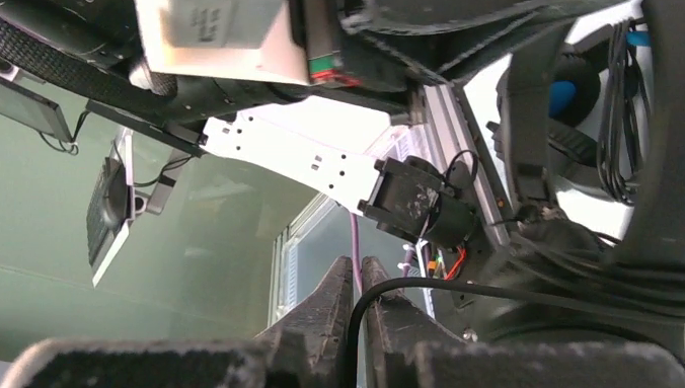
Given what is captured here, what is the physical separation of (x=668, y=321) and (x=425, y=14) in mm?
121

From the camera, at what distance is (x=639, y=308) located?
0.128 meters

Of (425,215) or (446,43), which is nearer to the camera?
(446,43)

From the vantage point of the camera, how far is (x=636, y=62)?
0.419m

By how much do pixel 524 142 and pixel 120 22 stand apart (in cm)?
19.3

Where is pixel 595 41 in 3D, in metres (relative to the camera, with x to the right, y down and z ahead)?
(0.242, -0.147, 0.411)

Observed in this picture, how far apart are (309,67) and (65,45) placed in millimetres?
101

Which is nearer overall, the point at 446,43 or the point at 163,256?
the point at 446,43

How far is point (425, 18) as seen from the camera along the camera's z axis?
0.137 metres

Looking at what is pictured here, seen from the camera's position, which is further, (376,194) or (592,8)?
(376,194)

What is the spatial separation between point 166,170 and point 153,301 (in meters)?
0.960

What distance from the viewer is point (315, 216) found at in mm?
947

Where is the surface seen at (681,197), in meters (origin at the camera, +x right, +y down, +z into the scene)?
(0.087, 0.001, 0.108)

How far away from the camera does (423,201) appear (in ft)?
1.540

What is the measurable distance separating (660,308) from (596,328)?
0.019m

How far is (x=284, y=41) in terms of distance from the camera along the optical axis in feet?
0.417

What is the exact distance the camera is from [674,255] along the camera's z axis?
11.7cm

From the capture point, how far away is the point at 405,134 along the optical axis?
75.8 cm

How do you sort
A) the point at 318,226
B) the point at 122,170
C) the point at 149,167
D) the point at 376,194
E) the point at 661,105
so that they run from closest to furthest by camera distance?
the point at 661,105 → the point at 376,194 → the point at 122,170 → the point at 149,167 → the point at 318,226

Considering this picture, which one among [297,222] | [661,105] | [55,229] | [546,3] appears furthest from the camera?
[55,229]

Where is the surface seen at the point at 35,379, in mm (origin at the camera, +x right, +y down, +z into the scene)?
(-24, 14, 33)

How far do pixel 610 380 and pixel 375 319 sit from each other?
0.196ft

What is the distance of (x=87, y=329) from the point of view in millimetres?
1600
